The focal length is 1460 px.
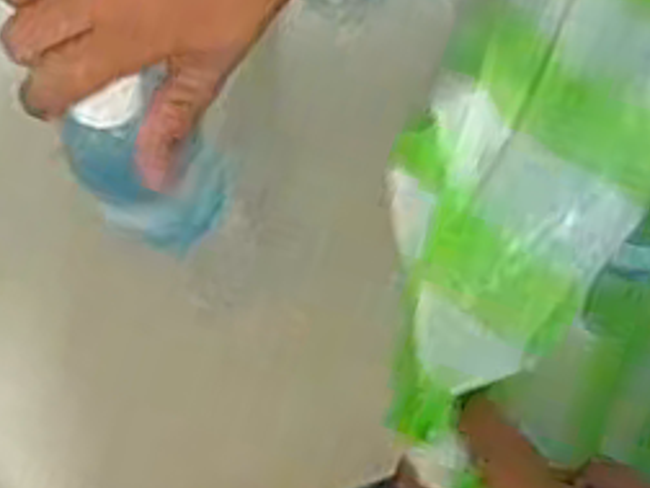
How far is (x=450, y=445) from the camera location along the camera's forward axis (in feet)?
1.690

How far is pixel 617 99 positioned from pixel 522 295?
0.272ft

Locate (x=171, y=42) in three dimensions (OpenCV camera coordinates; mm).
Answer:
(-58, -76, 553)

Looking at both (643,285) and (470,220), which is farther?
(643,285)

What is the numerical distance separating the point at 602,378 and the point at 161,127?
0.202 metres

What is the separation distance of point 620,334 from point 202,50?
20.3cm

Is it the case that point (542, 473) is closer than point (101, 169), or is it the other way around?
point (542, 473)

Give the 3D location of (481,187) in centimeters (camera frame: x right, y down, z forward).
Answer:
(5.7, -2.1, 52.7)

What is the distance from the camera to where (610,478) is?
486 millimetres

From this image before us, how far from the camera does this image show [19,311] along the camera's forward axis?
996 mm

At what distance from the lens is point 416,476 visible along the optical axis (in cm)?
51.9

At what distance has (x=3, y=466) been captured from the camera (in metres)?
1.010

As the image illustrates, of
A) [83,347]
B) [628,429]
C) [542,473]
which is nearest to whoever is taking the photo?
[542,473]

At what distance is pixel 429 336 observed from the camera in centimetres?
52.0

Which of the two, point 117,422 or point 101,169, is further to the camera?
point 117,422

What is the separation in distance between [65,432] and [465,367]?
570 millimetres

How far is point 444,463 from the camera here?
0.513 meters

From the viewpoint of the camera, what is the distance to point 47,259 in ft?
3.246

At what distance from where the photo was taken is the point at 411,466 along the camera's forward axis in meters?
0.522

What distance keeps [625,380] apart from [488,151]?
4.74 inches

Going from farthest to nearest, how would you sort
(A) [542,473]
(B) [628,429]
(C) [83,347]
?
(C) [83,347], (B) [628,429], (A) [542,473]

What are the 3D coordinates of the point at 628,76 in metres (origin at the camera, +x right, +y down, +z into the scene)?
(0.111, -0.061, 0.529)

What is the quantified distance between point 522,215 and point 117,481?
23.32 inches
